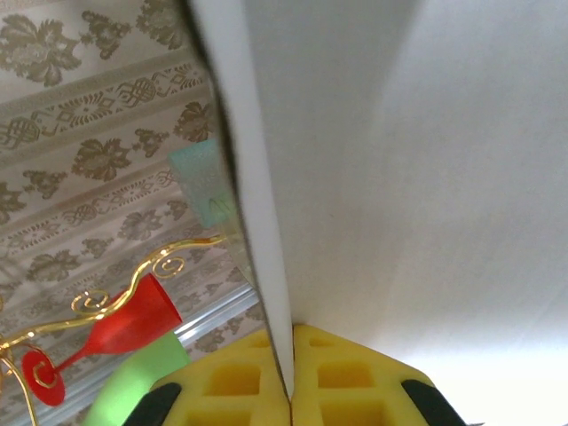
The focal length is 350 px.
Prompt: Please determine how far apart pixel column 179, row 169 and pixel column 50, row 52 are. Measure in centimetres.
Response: 20.0 centimetres

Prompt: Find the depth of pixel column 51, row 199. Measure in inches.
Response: 17.4 inches

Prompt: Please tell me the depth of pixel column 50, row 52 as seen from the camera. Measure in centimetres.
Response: 34.2 centimetres

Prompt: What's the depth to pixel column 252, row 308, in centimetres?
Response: 85.7 centimetres

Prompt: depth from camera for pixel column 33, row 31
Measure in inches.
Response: 12.8 inches

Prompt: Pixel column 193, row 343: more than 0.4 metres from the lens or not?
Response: yes

